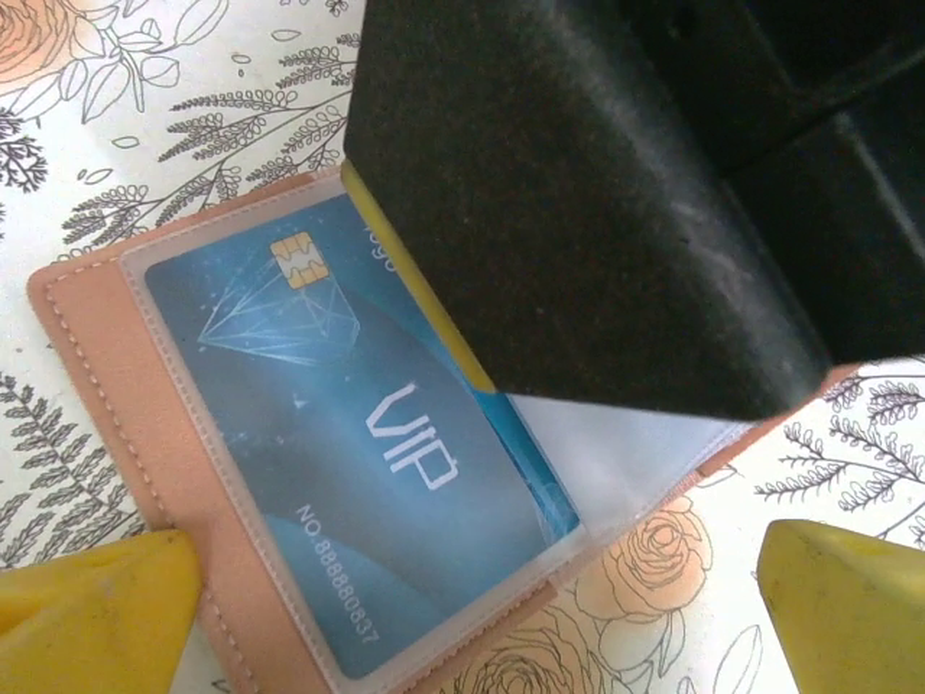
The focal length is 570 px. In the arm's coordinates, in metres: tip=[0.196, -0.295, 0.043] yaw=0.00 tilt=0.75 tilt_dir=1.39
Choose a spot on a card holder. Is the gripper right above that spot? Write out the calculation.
Card holder: at (94, 318)
Going straight down, the gripper lands at: (462, 548)
Offset right in the picture ≈ -0.071 m
Offset up in the picture ≈ 0.043 m
Picture right, in the arm's axes = (cos(yaw), sin(yaw)) = (cos(0.00), sin(0.00)) = (1.000, 0.000)
Picture up, in the arm's axes = (-sin(yaw), cos(yaw)) = (0.000, 1.000)
Move = offset right * picture right + offset up * picture up = -0.071 * (1.000, 0.000) + 0.043 * (0.000, 1.000) = (-0.071, 0.043) m
Goal = tip + move = (0.196, -0.295) + (-0.071, 0.043) = (0.125, -0.252) m
Distance to move = sqrt((-0.071)^2 + 0.043^2) = 0.083 m
Lined up (within 0.02 m)? 0.083 >= 0.02, so no
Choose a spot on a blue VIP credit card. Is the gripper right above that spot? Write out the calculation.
Blue VIP credit card: at (402, 487)
Going straight down, the gripper lands at: (462, 548)
Offset right in the picture ≈ -0.012 m
Offset up in the picture ≈ 0.012 m
Picture right, in the arm's axes = (cos(yaw), sin(yaw)) = (cos(0.00), sin(0.00)) = (1.000, 0.000)
Picture up, in the arm's axes = (-sin(yaw), cos(yaw)) = (0.000, 1.000)
Move = offset right * picture right + offset up * picture up = -0.012 * (1.000, 0.000) + 0.012 * (0.000, 1.000) = (-0.012, 0.012) m
Goal = tip + move = (0.196, -0.295) + (-0.012, 0.012) = (0.184, -0.283) m
Distance to move = sqrt((-0.012)^2 + 0.012^2) = 0.017 m
Lined up (within 0.02 m)? 0.017 < 0.02, so yes
